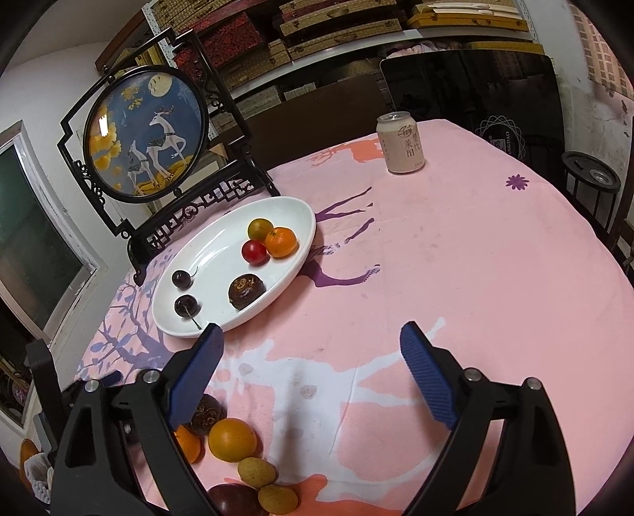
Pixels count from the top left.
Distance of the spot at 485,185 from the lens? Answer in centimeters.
24 centimeters
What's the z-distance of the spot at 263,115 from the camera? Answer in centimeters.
101 centimeters
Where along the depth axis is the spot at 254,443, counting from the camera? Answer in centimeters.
13 centimeters
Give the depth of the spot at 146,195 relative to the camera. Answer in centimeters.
43 centimeters
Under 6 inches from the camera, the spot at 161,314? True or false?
false
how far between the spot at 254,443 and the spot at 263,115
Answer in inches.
48 inches
